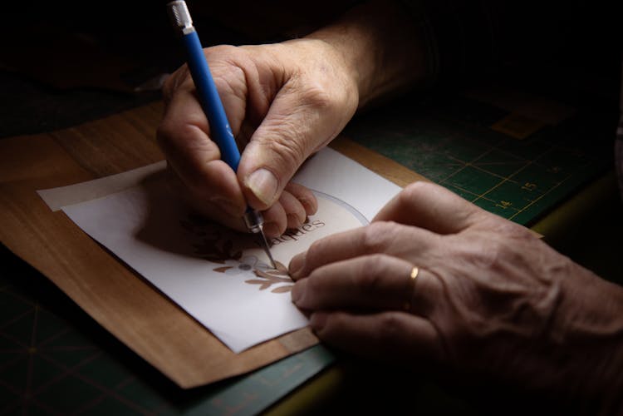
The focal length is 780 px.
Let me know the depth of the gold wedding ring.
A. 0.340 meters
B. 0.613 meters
A

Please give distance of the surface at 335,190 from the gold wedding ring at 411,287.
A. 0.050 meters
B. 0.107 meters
B

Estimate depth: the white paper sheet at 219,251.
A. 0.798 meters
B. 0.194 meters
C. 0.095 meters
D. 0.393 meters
D

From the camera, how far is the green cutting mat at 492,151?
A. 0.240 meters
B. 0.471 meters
B

